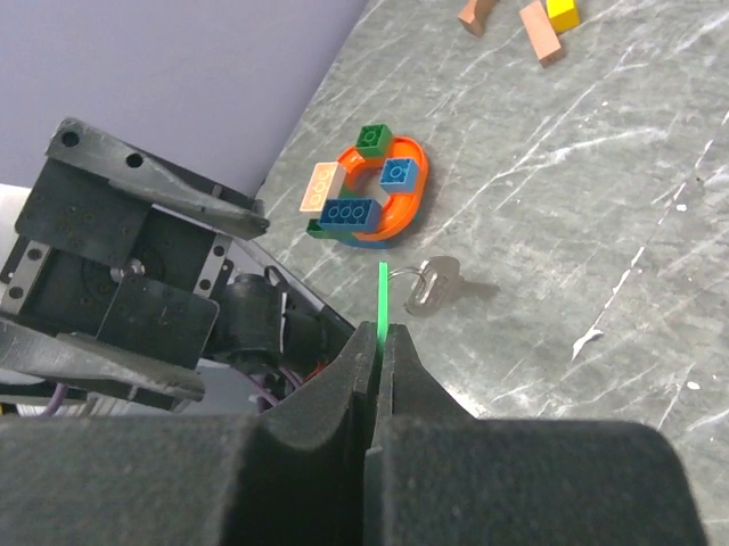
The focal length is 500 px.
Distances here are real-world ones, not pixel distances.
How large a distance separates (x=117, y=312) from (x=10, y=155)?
1.489 ft

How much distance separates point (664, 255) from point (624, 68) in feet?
0.617

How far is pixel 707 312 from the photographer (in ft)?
1.158

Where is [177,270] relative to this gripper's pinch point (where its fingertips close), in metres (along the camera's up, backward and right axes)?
(0.020, -0.123, -0.105)

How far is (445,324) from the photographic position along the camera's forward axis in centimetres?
48.9

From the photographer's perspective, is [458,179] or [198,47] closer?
[458,179]

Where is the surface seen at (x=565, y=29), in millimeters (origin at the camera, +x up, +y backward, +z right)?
(252, -491, 207)

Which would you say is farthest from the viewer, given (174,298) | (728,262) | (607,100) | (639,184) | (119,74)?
(119,74)

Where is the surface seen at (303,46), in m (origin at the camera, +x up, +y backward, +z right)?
(0.330, -0.722, -0.087)

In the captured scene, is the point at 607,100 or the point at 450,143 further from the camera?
the point at 450,143

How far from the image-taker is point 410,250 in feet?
1.773

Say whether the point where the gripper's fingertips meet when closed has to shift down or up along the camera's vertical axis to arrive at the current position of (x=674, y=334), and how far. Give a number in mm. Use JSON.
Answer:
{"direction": "down", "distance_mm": 30}

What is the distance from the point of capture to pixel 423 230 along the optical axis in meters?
0.537

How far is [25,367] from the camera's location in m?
0.216

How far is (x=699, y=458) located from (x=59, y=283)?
414 millimetres

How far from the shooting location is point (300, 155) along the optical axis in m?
0.703

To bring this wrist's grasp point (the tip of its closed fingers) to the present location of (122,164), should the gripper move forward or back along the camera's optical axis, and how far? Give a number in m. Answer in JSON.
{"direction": "forward", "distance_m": 0.087}

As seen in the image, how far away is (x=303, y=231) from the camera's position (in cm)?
65.5

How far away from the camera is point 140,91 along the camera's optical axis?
625 mm

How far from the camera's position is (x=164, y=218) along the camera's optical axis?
0.884 feet

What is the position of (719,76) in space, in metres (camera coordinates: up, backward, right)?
(0.166, -0.390, 0.299)

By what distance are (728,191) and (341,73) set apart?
50.9cm

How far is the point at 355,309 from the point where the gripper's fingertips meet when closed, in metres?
0.415

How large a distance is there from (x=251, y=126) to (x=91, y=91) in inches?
8.07

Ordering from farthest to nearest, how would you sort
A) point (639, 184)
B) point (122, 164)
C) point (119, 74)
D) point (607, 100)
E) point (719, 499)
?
1. point (119, 74)
2. point (607, 100)
3. point (639, 184)
4. point (719, 499)
5. point (122, 164)

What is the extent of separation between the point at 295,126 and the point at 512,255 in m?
0.448

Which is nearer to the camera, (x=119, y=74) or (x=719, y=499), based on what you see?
(x=719, y=499)
